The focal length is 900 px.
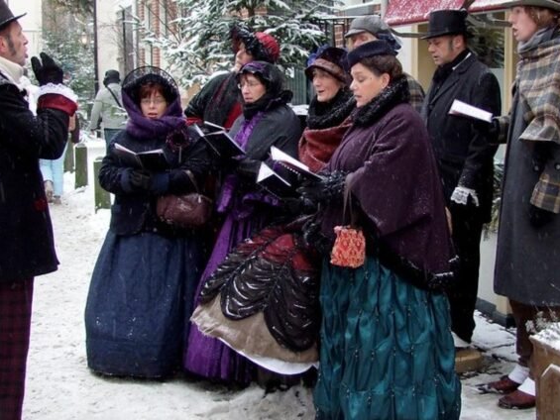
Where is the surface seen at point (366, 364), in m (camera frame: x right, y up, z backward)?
(0.39, -0.69, -4.04)

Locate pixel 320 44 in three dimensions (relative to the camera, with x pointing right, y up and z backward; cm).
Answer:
(47, 190, -1029)

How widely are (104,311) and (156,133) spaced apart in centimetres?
113

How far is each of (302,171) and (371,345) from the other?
839 mm

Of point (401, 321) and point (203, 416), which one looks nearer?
point (401, 321)

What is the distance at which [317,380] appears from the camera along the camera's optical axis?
4.44 meters

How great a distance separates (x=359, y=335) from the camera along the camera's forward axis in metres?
4.08

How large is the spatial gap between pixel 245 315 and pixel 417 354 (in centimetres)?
91

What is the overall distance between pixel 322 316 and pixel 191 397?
1.19 m

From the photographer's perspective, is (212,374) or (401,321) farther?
(212,374)

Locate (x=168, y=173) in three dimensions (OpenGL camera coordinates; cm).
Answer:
(-65, 21, -527)

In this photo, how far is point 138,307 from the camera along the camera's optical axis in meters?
5.42

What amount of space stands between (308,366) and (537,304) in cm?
118

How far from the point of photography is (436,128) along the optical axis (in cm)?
519

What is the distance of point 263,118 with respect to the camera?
525 centimetres

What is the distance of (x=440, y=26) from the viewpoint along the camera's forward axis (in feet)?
16.8

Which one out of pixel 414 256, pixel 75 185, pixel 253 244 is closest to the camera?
pixel 414 256

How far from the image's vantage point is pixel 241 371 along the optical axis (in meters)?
5.17

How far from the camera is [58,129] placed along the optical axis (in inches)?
164

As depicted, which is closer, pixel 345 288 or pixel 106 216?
pixel 345 288

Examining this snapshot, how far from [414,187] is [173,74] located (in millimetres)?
9809

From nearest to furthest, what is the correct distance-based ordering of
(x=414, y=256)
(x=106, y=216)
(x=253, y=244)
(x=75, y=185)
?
(x=414, y=256) < (x=253, y=244) < (x=106, y=216) < (x=75, y=185)

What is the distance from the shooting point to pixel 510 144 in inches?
182
